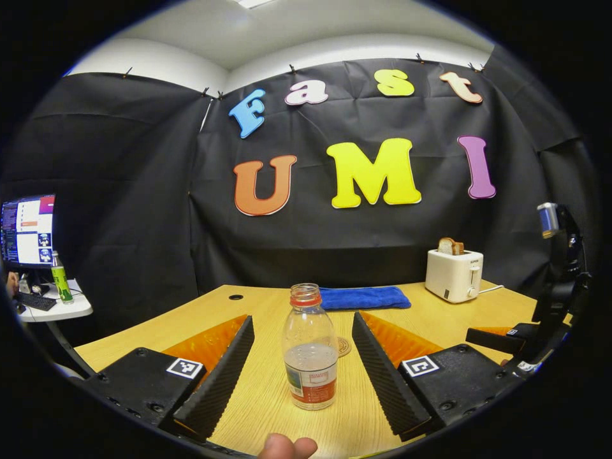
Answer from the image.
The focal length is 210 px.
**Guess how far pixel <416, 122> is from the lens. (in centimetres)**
Around 65.1 cm

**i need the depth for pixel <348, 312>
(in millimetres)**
Around 503 mm

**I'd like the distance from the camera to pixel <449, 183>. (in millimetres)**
Around 615 mm

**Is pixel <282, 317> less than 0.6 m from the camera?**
Yes

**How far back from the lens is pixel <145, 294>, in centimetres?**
Around 59.0 cm

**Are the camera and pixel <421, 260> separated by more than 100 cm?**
No

